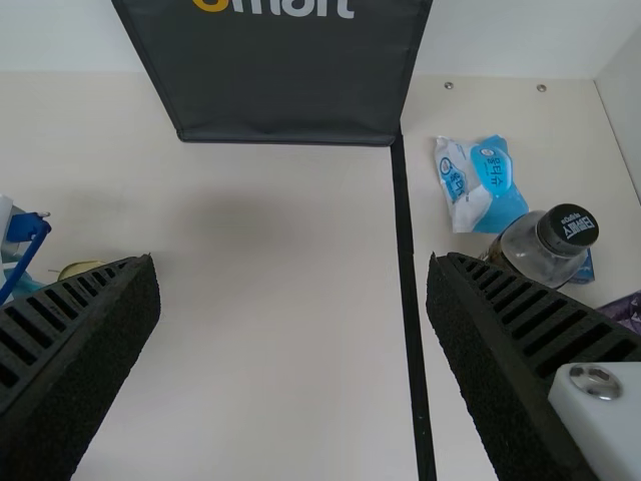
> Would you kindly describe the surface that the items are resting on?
The items are resting on a smooth, pale, off-white surface.
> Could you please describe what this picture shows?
A gripper with two dark, ribbed fingers is held over a pale surface with a black strip, a blue and white packet and a black-capped clear jar on the right, a dark panel at the top and a few partly hidden items on the left.
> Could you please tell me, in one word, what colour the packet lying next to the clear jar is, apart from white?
Blue
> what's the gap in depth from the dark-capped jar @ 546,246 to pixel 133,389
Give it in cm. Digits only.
8.9
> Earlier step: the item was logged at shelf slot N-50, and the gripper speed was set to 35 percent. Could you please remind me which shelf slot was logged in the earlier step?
Shelf slot N-50
